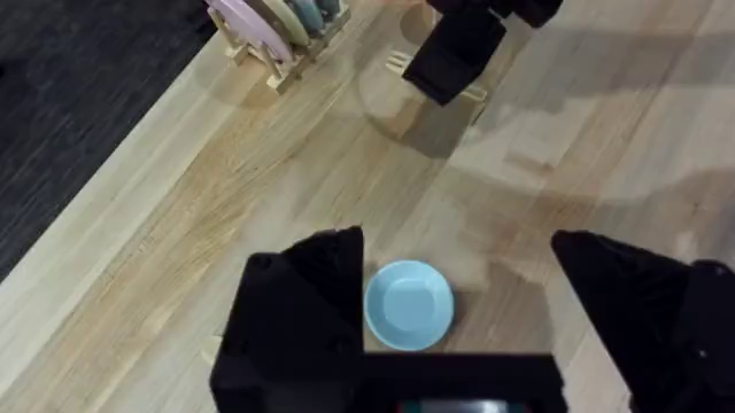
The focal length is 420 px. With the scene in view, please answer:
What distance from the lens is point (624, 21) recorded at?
438 mm

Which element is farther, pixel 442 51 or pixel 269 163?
pixel 269 163

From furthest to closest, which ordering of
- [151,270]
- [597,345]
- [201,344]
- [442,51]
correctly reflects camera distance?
1. [151,270]
2. [201,344]
3. [597,345]
4. [442,51]

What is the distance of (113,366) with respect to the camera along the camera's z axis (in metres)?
0.40

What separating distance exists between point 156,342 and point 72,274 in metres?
0.12

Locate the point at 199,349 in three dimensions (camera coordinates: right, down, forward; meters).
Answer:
(-0.154, 0.130, 0.391)

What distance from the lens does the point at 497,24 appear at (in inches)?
10.86

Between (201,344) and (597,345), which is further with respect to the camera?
(201,344)

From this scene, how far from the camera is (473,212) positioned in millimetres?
398

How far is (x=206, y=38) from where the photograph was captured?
159.2cm

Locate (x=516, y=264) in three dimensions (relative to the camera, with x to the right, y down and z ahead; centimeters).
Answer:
(13.8, 4.9, 38.0)

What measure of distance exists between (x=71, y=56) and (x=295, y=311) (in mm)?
1993

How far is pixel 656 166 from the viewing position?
0.39m

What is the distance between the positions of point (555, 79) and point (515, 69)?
1.62 inches

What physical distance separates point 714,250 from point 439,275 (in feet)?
0.79

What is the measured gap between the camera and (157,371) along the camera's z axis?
1.276 feet

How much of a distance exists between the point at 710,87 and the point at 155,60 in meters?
1.70

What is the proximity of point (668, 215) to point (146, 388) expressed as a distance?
1.647 feet

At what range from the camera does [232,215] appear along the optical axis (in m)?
0.42

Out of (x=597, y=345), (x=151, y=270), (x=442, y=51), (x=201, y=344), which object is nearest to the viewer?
(x=442, y=51)

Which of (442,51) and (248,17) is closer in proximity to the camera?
(442,51)

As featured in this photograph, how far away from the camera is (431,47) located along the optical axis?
0.962 feet

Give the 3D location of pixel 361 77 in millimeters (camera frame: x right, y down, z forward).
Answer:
(-3, -145, 455)
